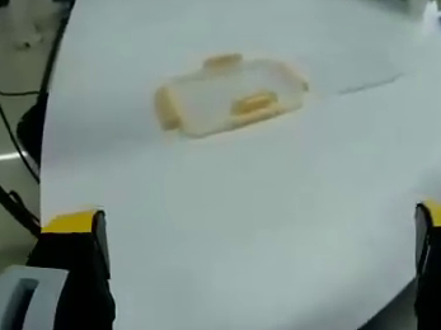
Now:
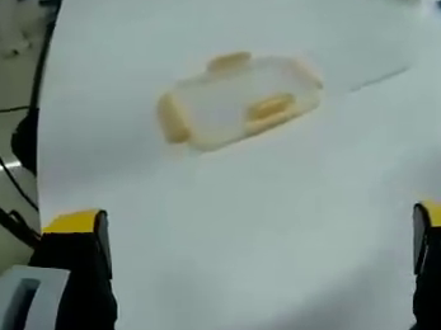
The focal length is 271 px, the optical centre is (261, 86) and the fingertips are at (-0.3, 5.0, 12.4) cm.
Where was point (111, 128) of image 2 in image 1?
[112, 115]
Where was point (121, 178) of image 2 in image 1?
[117, 158]
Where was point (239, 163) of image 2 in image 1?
[222, 150]
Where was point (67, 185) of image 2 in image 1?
[69, 163]
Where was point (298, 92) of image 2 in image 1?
[282, 91]
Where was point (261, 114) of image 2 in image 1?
[245, 109]
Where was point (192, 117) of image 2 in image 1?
[184, 108]
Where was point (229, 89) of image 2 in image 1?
[220, 86]
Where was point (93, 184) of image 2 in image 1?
[92, 163]
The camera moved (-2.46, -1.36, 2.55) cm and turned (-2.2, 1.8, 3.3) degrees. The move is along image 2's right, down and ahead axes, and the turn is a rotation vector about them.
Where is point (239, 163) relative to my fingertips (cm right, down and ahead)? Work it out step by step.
In image 1: (222, 150)
Lens distortion: small
Corrected for the turn = (222, 150) rotated by (2.2, -1.8, -3.3) degrees = (217, 142)
Shift in x = 217 - 239 = -22 px
Pixels from centre = 217 - 261 = -44 px
Depth = (focal length * move right - pixels from centre * move ahead) / shift = (271 * (-2.46) - (-44) * 2.55) / (-22) = (-666.66 - (-112.2)) / (-22) = -554.46 / (-22) = 25.2 cm
Right of the camera: about -2.1 cm
Down from the camera: about 7.4 cm
From the fingertips = (right, down, depth) - fingertips = (-2.1, 7.4, 25.2) - (-0.3, 5.0, 12.4) = (-1.8, 2.4, 12.8) cm
Between the fingers? no
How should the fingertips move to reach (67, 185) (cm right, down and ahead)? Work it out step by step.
In image 1: (69, 163)
Lens distortion: too large to triangulate
Depth by eye: about 20.1 cm
Right of the camera: about -19.0 cm
Down from the camera: about 9.8 cm
From the fingertips = (right, down, depth) - fingertips = (-19.0, 9.8, 20.1) - (-0.3, 5.0, 12.4) = (-18.7, 4.8, 7.7) cm
Between the fingers? no
